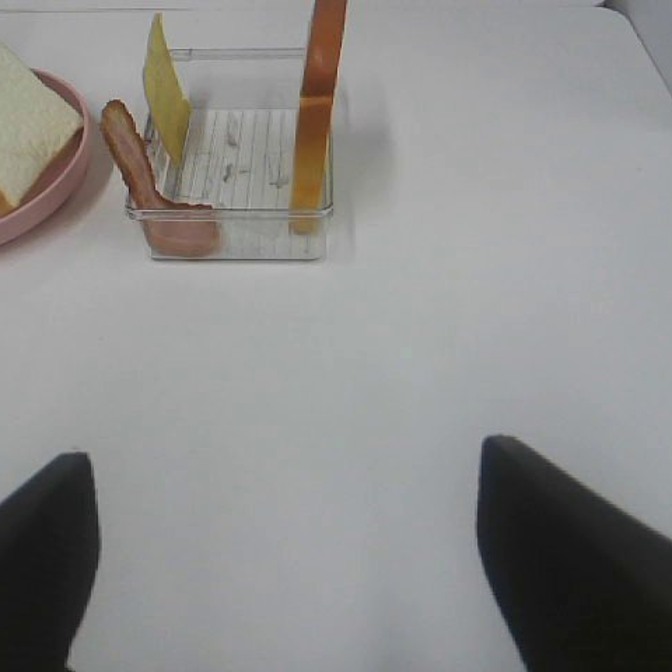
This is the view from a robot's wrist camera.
[request] Would a hand coming straight in from the right edge of the frame pass the ham at [144, 177]'s horizontal position before reaching the upright bread at [321, 100]'s?
[reply] no
[request] Scanning the photo from right to left, which object comes up first: the upright bread at [321, 100] or the ham at [144, 177]?
[reply] the upright bread
